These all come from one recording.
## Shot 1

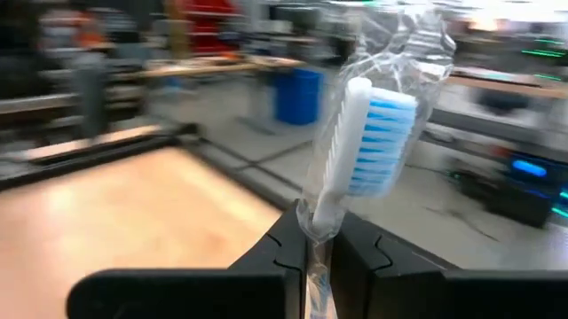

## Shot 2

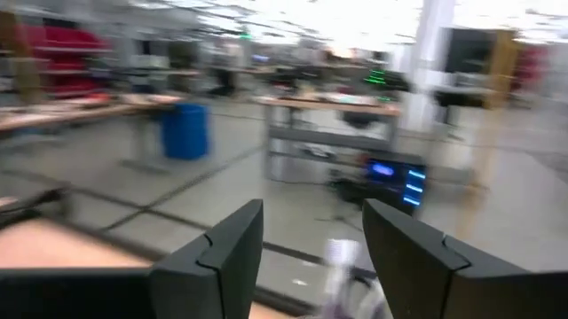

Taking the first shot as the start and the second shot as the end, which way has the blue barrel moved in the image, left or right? left
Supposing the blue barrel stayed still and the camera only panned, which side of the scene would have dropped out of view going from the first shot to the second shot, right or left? left
